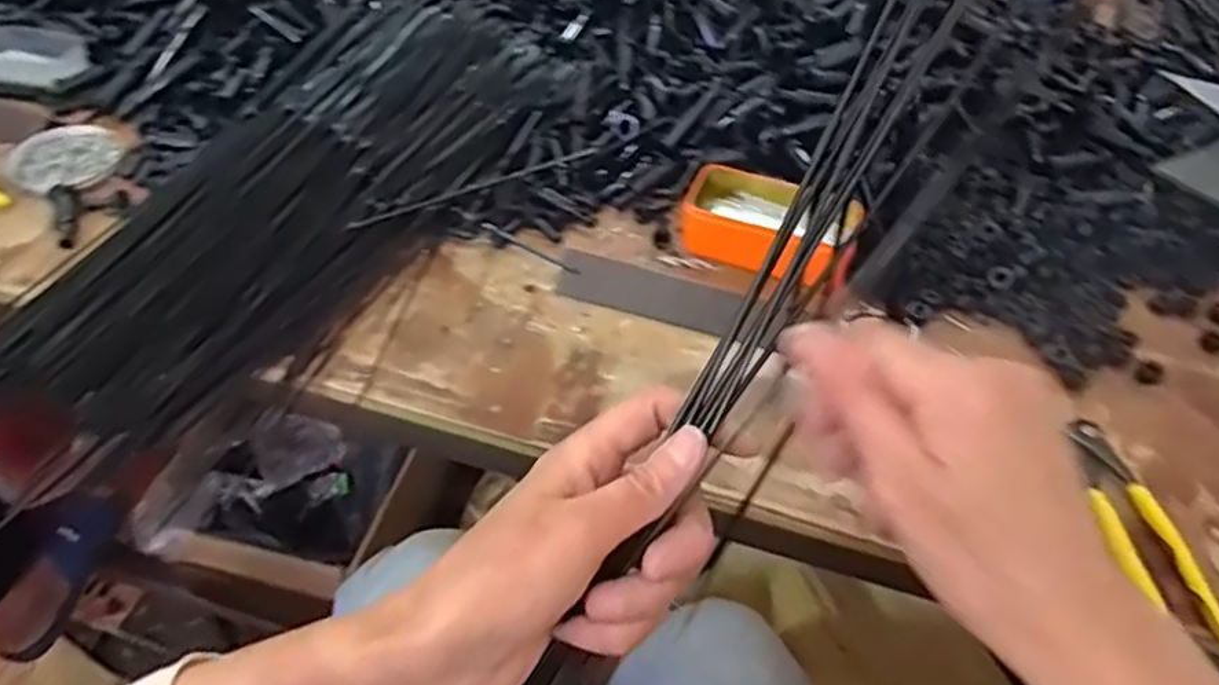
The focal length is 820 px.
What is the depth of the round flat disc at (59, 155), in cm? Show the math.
Edge pixels: (5, 167), (127, 148)
True span ≈ 11.6 cm
Apparent span = √((127 - 5)² + (167 - 148)²) = 123 px
Depth = focal length × true span / apparent span = 820 × 11.6 / 123 = 77.3 cm
